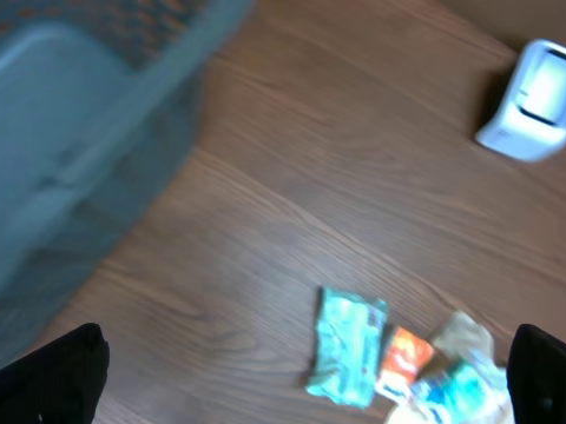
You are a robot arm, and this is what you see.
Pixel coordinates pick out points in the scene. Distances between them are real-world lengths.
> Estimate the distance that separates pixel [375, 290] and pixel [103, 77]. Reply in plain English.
About 40.0 cm apart.
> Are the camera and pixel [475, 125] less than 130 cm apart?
yes
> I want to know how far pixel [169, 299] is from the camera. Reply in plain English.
The depth is 42.7 cm.
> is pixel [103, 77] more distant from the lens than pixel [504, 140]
no
